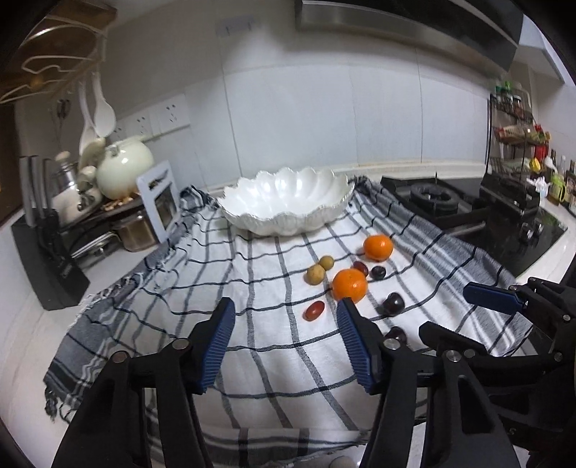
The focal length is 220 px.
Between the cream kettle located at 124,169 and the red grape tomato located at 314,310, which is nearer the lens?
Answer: red grape tomato
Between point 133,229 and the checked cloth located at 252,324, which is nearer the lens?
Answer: checked cloth located at 252,324
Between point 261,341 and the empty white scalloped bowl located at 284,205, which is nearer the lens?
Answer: point 261,341
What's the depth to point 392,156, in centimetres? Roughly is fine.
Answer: 60
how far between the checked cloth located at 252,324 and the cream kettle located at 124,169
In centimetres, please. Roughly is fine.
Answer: 42
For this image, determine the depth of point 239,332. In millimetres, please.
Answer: 247
